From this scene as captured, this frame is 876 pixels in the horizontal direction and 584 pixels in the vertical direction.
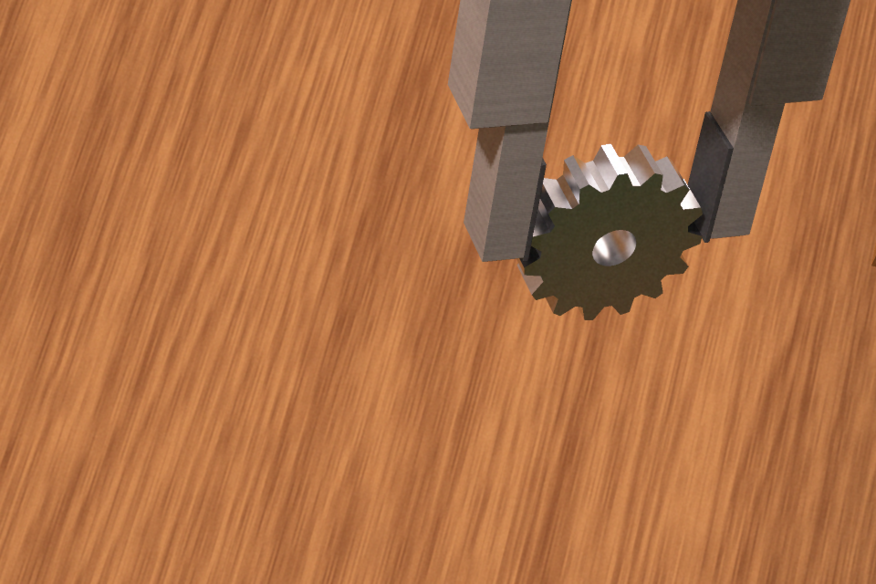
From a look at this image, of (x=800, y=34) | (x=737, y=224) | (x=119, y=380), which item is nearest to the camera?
(x=800, y=34)

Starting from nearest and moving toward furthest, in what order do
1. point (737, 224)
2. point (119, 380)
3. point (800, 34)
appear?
1. point (800, 34)
2. point (737, 224)
3. point (119, 380)

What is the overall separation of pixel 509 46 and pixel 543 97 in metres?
0.022

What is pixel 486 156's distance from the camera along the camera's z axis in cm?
62.6

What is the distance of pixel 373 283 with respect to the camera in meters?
1.993

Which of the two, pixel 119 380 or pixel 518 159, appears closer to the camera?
pixel 518 159

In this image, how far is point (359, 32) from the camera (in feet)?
6.862

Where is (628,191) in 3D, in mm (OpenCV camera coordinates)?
(55, -29, 641)

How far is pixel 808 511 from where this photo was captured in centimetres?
191.2

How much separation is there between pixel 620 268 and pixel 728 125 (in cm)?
5.5

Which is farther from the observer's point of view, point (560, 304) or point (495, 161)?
point (560, 304)

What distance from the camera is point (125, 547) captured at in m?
1.898

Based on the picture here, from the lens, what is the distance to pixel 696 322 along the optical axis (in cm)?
197.9

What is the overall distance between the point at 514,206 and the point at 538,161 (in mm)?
16

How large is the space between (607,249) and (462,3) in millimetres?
103

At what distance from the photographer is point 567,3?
585 millimetres

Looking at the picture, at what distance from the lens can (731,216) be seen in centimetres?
65.7

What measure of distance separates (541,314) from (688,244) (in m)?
1.320

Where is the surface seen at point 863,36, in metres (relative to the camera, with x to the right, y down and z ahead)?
(0.404, -0.242, 2.091)

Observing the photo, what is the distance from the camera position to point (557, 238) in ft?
2.116

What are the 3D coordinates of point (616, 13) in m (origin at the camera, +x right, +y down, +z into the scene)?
(0.170, -0.265, 2.100)

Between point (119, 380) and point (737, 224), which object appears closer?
point (737, 224)
